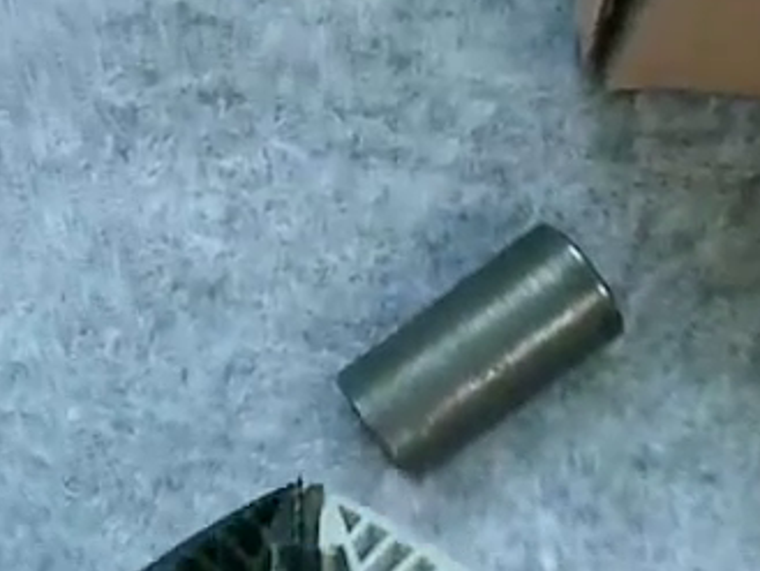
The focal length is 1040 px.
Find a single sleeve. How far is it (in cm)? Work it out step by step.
Pixel: (481, 347)
Edges: (368, 428), (594, 267)
Size in pixels = √((594 - 368)² + (428 - 267)²) = 277 px
Real size ≈ 3.3 cm
Depth = focal length × real size / size in pixels = 1040 × 3.3 / 277 = 12.4 cm
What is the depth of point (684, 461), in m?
0.14
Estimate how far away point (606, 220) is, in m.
0.14
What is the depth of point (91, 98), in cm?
14.5
